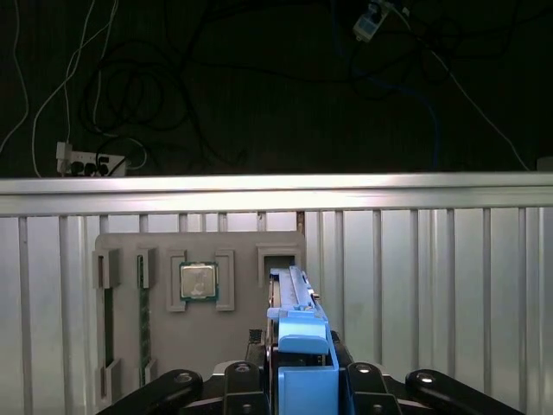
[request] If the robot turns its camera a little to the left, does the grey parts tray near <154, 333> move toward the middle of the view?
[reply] Yes
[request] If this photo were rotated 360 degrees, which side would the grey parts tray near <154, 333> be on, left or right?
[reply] Left
